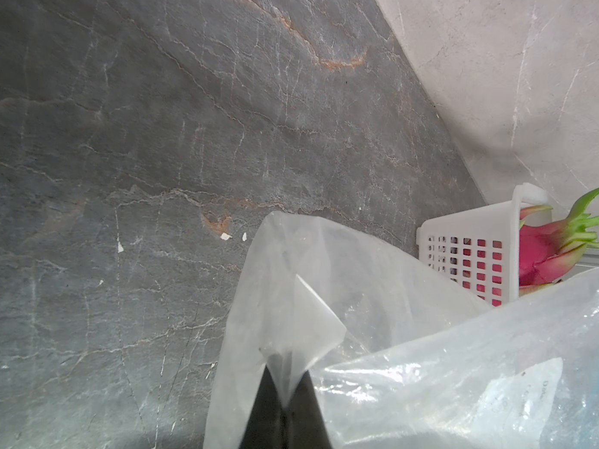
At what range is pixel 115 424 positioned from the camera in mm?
142

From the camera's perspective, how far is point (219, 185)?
0.18 meters

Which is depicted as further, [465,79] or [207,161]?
[465,79]

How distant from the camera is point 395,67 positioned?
324mm

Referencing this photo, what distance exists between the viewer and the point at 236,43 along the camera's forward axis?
0.18m

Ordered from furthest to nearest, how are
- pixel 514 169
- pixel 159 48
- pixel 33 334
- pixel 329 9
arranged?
1. pixel 514 169
2. pixel 329 9
3. pixel 159 48
4. pixel 33 334

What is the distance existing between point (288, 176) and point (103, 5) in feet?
0.45

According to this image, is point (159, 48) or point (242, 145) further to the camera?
point (242, 145)

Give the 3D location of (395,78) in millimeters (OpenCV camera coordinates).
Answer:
(108, -155, 325)

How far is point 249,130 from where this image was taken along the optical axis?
19.0 cm

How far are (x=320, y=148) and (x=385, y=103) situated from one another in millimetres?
120

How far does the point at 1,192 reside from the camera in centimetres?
10.9

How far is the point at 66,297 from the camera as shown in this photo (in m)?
0.12

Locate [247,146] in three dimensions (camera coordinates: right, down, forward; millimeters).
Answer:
(-35, -49, 190)

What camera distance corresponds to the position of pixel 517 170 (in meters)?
0.54

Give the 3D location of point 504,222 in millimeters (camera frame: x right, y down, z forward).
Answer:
(198, -2, 291)

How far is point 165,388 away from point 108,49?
0.17m

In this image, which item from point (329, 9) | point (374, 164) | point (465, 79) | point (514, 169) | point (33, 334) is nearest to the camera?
point (33, 334)

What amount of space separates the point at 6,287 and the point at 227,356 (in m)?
0.12

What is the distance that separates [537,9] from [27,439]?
0.49 m

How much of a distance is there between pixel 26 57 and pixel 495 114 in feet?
1.73

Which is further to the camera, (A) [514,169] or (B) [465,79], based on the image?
(A) [514,169]

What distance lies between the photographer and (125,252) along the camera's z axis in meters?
0.14
